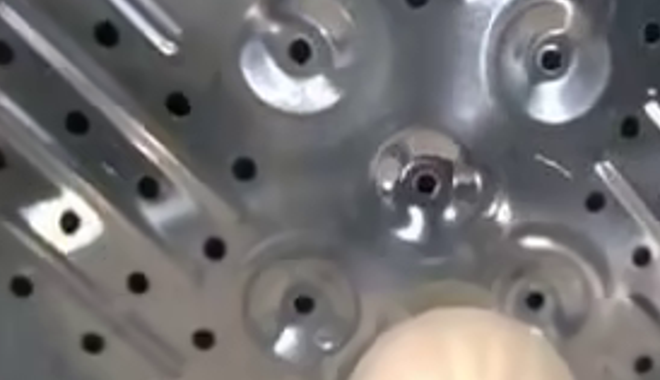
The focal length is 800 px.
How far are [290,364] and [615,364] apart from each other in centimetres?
10.4

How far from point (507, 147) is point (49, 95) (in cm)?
12.6

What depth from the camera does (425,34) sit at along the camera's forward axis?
0.230 m

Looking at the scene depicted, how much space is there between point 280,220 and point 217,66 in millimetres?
45

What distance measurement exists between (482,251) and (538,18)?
0.070 meters

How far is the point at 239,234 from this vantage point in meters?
0.236

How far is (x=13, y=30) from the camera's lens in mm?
227

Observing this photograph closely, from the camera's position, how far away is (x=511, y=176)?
0.772 feet

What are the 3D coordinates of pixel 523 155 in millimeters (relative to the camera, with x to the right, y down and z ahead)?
(58, -11, 234)

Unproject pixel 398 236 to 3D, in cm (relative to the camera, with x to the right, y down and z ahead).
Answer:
(2.1, 1.4, 23.7)

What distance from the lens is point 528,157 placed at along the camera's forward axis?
0.770 ft

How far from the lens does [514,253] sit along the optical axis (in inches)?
9.36

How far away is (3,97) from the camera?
230 millimetres

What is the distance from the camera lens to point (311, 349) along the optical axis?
241 millimetres

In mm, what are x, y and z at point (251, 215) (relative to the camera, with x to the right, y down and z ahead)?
(-22, 8, 236)

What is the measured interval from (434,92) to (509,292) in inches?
2.53

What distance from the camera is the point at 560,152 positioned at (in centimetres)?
23.4

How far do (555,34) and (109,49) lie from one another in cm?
12.3
